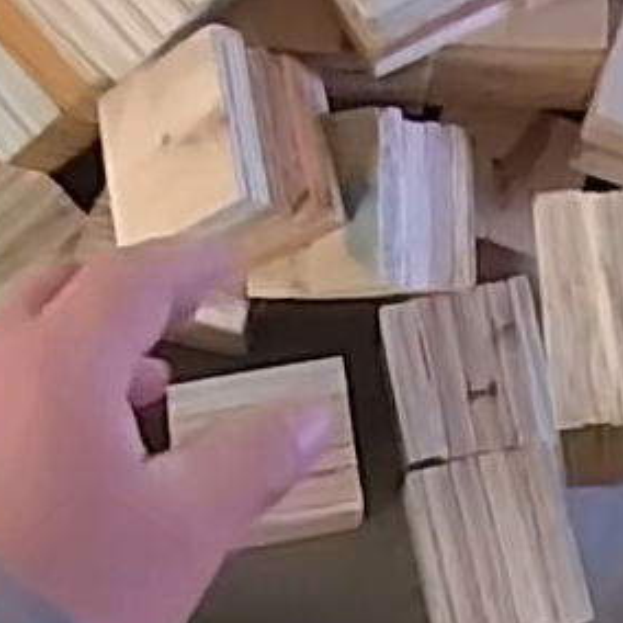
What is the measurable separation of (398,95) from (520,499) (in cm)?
22.6

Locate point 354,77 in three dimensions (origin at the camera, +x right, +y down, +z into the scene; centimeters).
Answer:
(2.3, -12.5, 74.9)

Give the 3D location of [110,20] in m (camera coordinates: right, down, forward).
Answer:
(-0.100, -0.144, 0.702)

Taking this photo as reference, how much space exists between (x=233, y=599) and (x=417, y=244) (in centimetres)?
21.9

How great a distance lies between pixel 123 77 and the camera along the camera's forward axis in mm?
716

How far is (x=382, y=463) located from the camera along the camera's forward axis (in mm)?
801

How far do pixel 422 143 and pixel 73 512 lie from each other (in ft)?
1.446

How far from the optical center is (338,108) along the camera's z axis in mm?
748

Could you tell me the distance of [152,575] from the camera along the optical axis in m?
0.339

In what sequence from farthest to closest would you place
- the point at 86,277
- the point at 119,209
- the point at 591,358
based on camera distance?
the point at 119,209 → the point at 591,358 → the point at 86,277

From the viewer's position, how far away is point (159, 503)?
1.128ft

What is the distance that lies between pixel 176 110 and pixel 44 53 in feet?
0.272

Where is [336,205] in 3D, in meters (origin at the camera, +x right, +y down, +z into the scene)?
(0.013, -0.053, 0.707)

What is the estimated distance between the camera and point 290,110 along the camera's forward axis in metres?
0.710

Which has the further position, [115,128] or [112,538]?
[115,128]

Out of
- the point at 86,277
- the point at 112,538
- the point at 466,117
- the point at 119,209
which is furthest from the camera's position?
the point at 466,117

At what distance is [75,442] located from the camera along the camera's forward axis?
34.2 centimetres

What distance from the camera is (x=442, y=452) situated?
29.54 inches

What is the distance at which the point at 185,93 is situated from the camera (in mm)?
696

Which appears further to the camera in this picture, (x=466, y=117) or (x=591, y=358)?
(x=466, y=117)

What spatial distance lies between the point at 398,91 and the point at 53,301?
1.400 ft

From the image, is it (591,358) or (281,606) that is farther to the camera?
(281,606)

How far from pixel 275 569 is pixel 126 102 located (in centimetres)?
26.7
